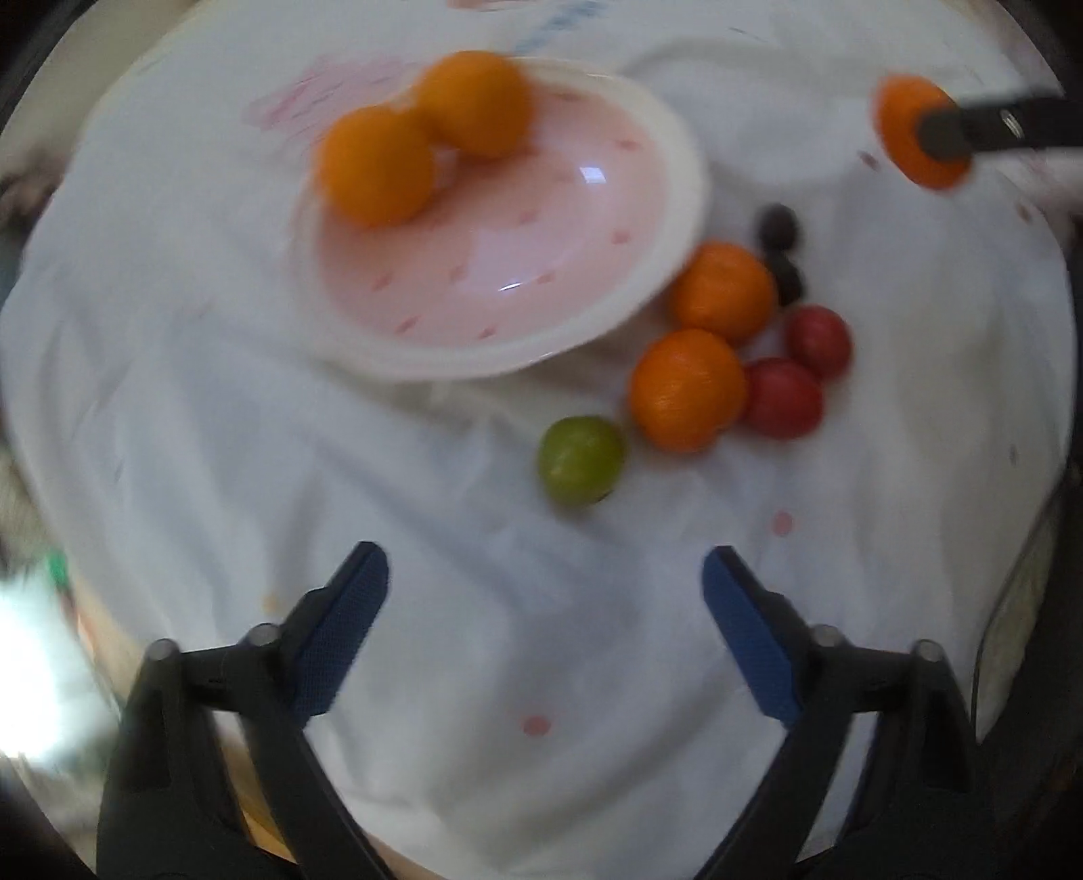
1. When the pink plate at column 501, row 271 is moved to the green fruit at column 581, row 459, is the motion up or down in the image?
down
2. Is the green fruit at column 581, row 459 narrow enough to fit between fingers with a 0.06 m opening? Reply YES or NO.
YES
